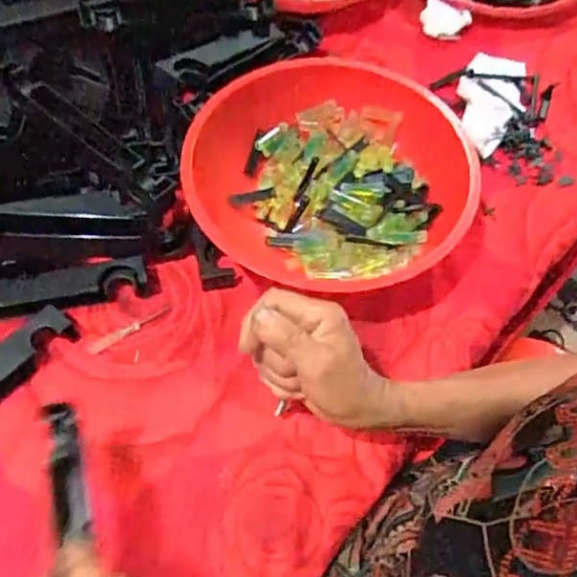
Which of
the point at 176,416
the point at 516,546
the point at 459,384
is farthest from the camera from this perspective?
the point at 176,416

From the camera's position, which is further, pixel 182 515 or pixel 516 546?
pixel 182 515

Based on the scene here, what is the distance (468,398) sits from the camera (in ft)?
1.323

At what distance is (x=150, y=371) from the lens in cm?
47.4

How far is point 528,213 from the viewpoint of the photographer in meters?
0.589

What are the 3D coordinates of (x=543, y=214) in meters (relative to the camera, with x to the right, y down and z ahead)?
(0.256, -0.073, 0.590)

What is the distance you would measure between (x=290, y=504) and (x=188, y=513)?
3.03 inches

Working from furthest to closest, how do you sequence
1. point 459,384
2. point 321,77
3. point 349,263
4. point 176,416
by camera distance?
1. point 321,77
2. point 349,263
3. point 176,416
4. point 459,384

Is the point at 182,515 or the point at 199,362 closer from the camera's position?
the point at 182,515

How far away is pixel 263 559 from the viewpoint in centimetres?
40.7

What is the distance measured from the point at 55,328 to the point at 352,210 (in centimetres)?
27.8

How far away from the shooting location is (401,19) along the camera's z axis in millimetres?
698

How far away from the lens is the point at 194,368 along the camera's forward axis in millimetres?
475

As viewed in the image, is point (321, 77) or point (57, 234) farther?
point (321, 77)

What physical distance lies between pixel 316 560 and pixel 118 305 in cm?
26.9

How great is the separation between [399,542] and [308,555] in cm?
8.3

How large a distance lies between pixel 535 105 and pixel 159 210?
0.424m

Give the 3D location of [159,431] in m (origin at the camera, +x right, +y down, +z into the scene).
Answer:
(-0.102, 0.113, 0.450)

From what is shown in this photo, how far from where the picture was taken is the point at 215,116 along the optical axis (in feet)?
1.762

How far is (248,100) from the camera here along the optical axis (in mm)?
558

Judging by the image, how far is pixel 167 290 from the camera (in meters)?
0.519

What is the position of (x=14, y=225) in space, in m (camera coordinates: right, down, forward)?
(-0.215, -0.048, 0.462)

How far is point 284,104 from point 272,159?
5.1 centimetres
